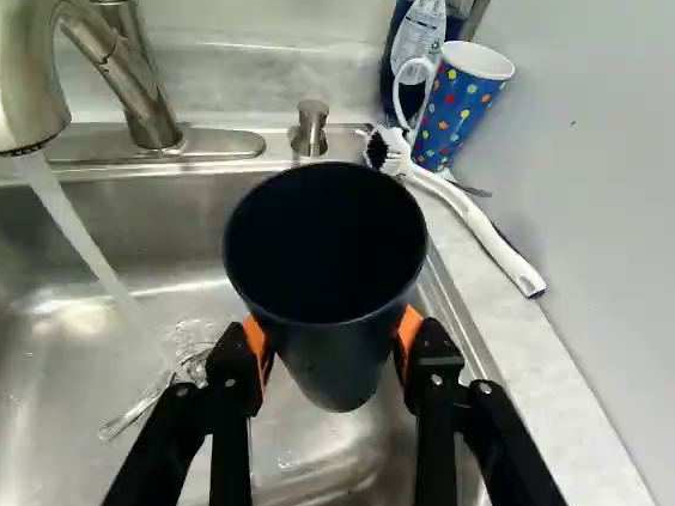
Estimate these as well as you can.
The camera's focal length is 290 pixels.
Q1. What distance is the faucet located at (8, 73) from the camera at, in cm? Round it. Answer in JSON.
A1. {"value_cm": 11}

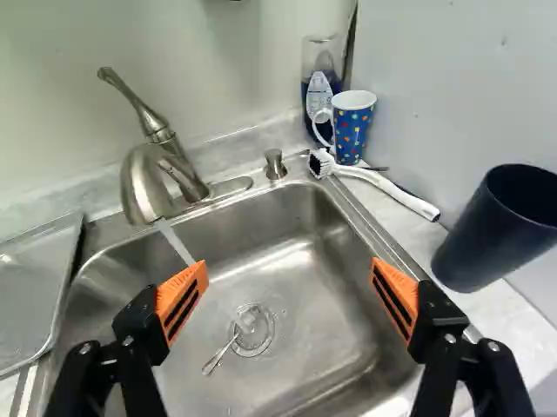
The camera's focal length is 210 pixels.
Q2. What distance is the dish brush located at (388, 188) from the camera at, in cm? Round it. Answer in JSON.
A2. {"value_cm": 42}

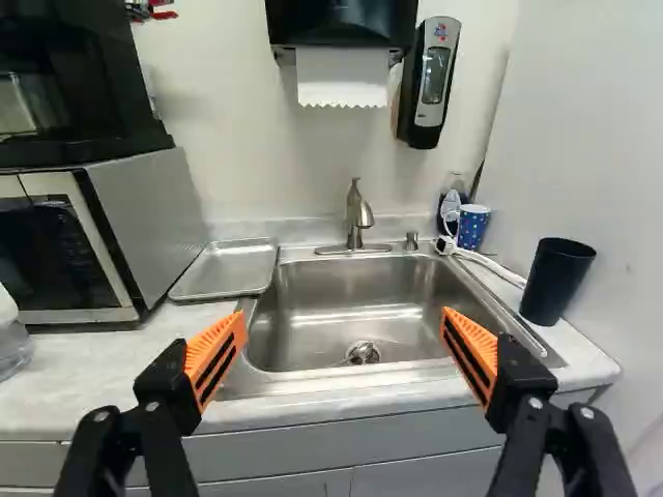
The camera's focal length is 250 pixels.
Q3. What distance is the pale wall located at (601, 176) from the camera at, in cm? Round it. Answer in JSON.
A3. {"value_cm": 44}

